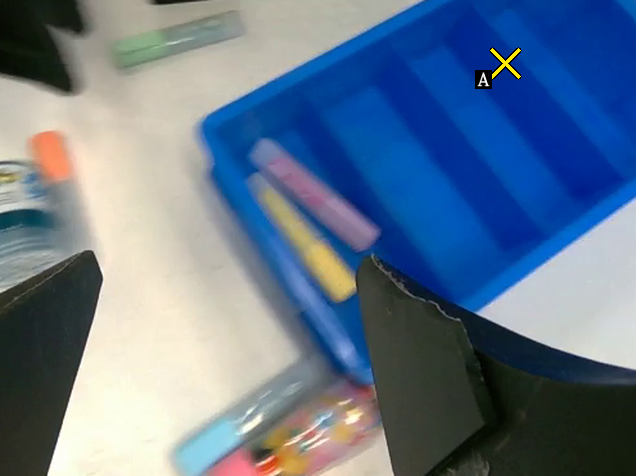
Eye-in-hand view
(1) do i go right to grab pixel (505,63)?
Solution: Yes.
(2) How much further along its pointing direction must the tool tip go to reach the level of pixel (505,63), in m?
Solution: Only counting the approach direction, pixel (505,63) is forward of the fingertip plane by 0.281 m.
